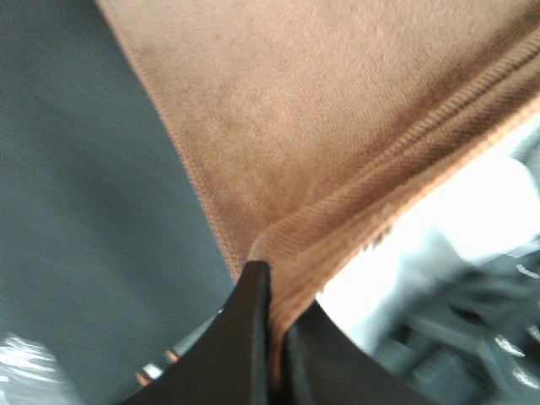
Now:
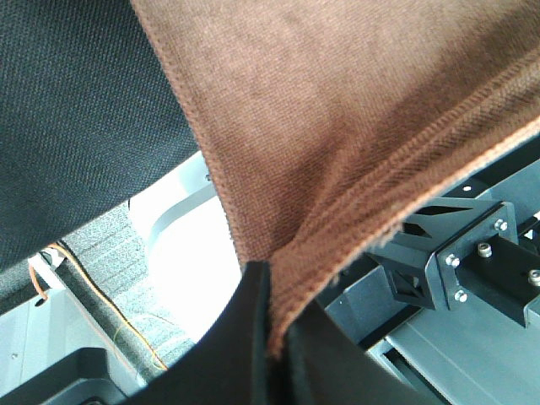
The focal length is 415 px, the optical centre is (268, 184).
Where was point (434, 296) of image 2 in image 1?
[496, 380]
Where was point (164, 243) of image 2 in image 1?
hidden
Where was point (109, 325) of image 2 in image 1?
out of view
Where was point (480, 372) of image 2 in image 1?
out of view
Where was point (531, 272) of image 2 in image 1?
out of view
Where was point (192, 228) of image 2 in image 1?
hidden
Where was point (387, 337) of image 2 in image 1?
out of view
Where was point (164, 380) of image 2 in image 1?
on the gripper
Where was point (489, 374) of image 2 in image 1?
out of view
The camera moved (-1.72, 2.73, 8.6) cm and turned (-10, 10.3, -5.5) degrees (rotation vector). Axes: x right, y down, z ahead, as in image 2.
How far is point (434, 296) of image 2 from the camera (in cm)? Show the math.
Same point in image 1: (496, 380)
Lens distortion: small
Corrected for the turn = (496, 380) rotated by (10, -10.3, 5.5) degrees = (382, 302)
Shift in x = 382 - 434 = -52 px
Pixels from centre = 382 - 268 = 114 px
Depth = (focal length · move right - pixels from centre · move ahead) / shift = (415 · (-1.72) - 114 · 8.6) / (-52) = (-713.8 - 980.4) / (-52) = -1694.2 / (-52) = 32.6 cm
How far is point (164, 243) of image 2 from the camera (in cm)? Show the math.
Same point in image 1: hidden, so can't triangulate
Depth by eye ≈ 47.3 cm
